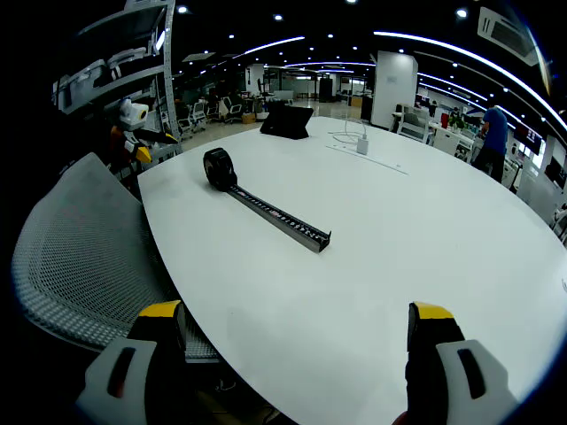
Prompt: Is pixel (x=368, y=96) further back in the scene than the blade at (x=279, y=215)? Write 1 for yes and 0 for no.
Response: 1

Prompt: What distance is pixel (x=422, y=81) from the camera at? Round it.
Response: 370 centimeters.

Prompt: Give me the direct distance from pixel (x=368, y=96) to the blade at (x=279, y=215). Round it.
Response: 648 centimeters.

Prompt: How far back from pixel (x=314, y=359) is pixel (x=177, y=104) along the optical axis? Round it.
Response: 338 centimeters.

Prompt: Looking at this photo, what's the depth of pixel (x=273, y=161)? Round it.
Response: 51 centimeters.

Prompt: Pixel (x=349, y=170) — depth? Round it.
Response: 47 centimeters.

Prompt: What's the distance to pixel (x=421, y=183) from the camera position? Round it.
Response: 43 centimeters.

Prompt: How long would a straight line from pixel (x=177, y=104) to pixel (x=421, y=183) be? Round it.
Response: 532 centimeters.

